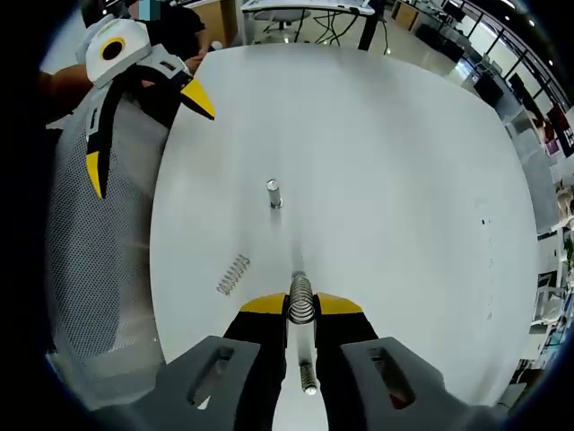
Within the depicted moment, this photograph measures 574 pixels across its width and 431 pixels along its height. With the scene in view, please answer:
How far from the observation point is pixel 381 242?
0.722 ft

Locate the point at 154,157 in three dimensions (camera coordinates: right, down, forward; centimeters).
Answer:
(-22.9, -8.8, 24.0)

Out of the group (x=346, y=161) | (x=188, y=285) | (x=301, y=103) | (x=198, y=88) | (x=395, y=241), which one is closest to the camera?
(x=198, y=88)

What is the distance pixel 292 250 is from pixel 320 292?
0.059 meters

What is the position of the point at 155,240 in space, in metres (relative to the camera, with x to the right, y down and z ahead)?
(-0.190, 0.040, 0.207)

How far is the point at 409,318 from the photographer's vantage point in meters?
0.193

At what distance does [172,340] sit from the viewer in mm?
171

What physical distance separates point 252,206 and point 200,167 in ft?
0.323

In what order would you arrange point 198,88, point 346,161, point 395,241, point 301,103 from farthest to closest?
1. point 301,103
2. point 346,161
3. point 395,241
4. point 198,88

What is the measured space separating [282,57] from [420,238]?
1.441ft

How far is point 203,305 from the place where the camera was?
190mm

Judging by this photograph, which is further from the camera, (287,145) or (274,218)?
(287,145)

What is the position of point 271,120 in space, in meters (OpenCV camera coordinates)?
(-0.035, -0.136, 0.263)

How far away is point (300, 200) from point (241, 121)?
0.513ft

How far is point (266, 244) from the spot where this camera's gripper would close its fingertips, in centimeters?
9.9

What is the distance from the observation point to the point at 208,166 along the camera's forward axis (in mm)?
238

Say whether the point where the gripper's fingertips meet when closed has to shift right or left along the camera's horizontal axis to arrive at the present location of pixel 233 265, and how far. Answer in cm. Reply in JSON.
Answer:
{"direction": "left", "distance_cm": 7.5}

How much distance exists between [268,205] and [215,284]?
11.6cm

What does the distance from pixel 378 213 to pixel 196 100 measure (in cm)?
24.8

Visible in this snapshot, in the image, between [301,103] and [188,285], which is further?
[301,103]

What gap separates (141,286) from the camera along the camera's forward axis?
0.188 meters

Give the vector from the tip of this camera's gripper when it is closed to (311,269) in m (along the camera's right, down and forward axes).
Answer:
(0.015, 0.005, 0.083)

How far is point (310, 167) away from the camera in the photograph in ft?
0.799

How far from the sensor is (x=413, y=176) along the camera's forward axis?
250 mm

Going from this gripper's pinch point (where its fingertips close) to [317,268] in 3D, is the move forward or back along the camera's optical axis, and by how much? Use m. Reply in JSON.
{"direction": "forward", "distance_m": 0.084}

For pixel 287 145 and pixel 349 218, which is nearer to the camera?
pixel 349 218

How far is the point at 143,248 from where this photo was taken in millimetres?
212
